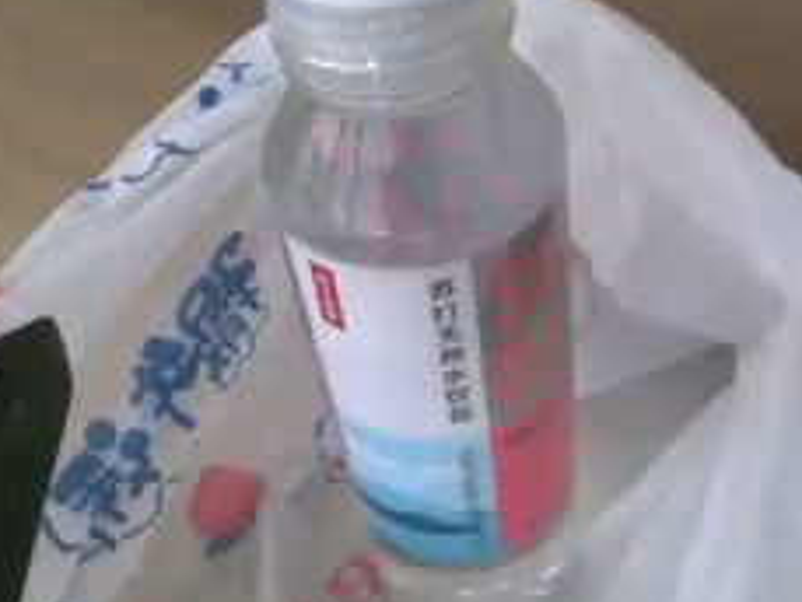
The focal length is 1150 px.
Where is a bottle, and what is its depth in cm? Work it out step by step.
Position in the image: (411, 152)
Edges: (286, 227), (566, 219)
Apparent size = √((566 − 286)² + (227 − 219)²) = 280 px
Actual size ≈ 5.3 cm
Depth = focal length × actual size / apparent size = 1150 × 5.3 / 280 = 21.8 cm
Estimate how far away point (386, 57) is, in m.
0.183
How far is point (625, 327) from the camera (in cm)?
37.2
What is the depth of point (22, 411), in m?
0.107
